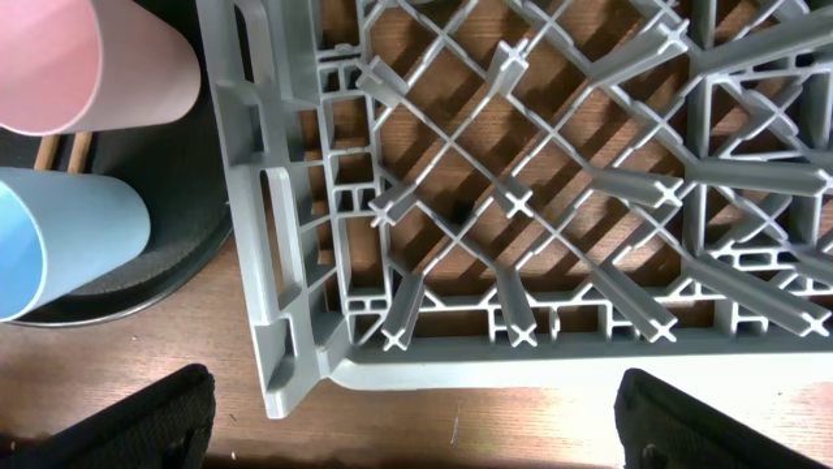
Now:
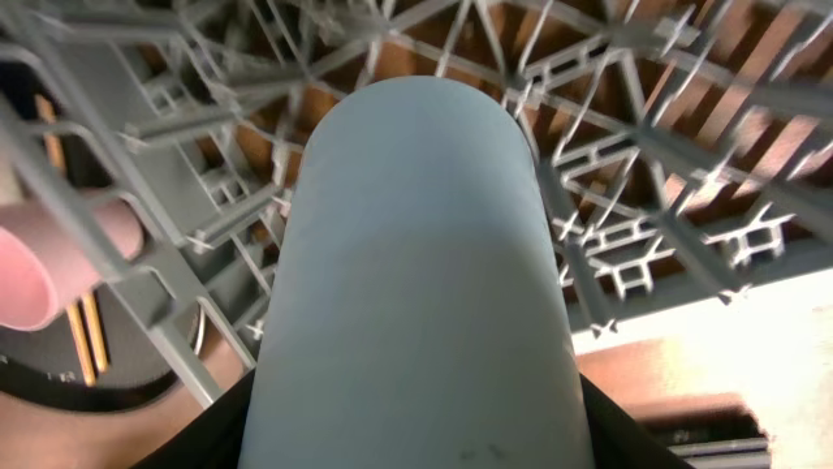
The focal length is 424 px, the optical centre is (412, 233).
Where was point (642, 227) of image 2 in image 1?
[778, 259]
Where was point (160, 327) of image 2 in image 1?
[247, 171]
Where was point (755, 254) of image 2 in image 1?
out of view
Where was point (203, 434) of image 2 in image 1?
on the gripper
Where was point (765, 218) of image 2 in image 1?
out of view
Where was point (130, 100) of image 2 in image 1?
out of view
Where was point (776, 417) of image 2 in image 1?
out of view
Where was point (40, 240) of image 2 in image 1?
[113, 19]
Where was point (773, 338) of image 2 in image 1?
out of view
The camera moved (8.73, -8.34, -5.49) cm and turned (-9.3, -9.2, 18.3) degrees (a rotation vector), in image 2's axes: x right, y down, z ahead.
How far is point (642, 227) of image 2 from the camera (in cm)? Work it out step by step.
Match in image 1: (778, 259)
Lens distortion: small
Without the rotation = (778, 259) rotated by (9.3, 9.2, -18.3) degrees = (905, 36)
Disparity in x = 905 - 642 = 263 px
Pixels from centre = 905 - 412 = 493 px
Depth = (focal length * move right - pixels from centre * move ahead) / disparity = (424 * 8.73 - 493 * (-5.49)) / 263 = (3701.52 - (-2706.57)) / 263 = 6408.09 / 263 = 24.4 cm
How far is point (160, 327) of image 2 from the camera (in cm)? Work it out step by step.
Match in image 1: (247, 171)
Lens distortion: small
Without the rotation = (247, 171) rotated by (9.3, 9.2, -18.3) degrees = (296, 149)
Disparity in y = 149 - 327 = -178 px
Pixels from centre = 149 - 233 = -84 px
Depth = (focal length * move down - pixels from centre * move ahead) / disparity = (424 * (-8.34) - (-84) * (-5.49)) / (-178) = (-3536.16 - 461.16) / (-178) = -3997.32 / (-178) = 22.5 cm
